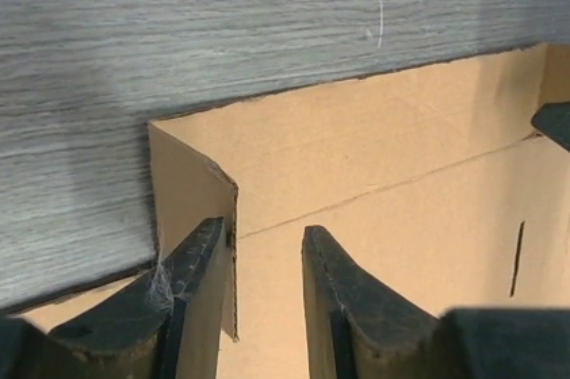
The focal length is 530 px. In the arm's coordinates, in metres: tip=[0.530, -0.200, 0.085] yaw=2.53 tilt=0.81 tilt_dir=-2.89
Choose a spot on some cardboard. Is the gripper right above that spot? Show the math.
Cardboard: at (423, 164)
Where the gripper would land: (210, 194)
Offset right in the image: about 0.147 m
Offset up in the image: about -0.023 m (as if seen from straight overhead; perspective puts the point's pixel above the landing spot)
Image right, in the arm's axes = (cos(yaw), sin(yaw)) = (cos(2.53), sin(2.53)) = (-0.819, 0.574)
Image up, in the arm's axes = (-sin(yaw), cos(yaw)) = (-0.574, -0.819)
Move = offset right * image right + offset up * image up = 0.147 * (-0.819, 0.574) + (-0.023) * (-0.574, -0.819) = (-0.107, 0.103) m
New position = tip + move = (0.530, -0.200) + (-0.107, 0.103) = (0.423, -0.097) m
Length of the move = sqrt((-0.107)^2 + 0.103^2) = 0.149 m
Lined up (within 0.02 m)? 0.149 >= 0.02, so no
